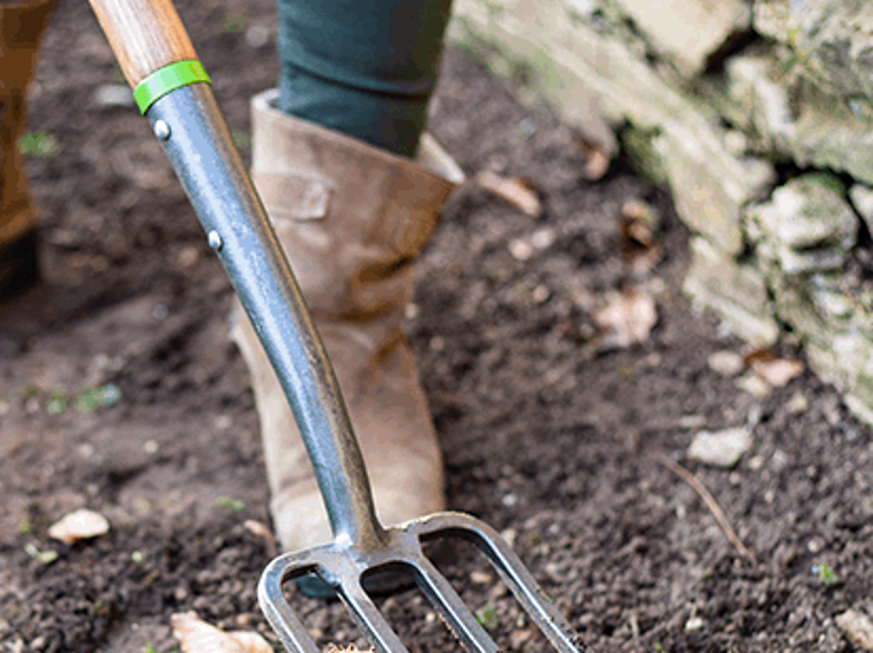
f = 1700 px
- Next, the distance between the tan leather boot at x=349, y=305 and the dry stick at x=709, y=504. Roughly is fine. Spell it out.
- Twenty-three centimetres.
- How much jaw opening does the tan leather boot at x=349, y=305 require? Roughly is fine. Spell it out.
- Nine centimetres.
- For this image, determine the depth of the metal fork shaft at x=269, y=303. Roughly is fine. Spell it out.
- Eighty-one centimetres.
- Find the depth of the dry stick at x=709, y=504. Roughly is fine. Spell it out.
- Ninety-six centimetres.
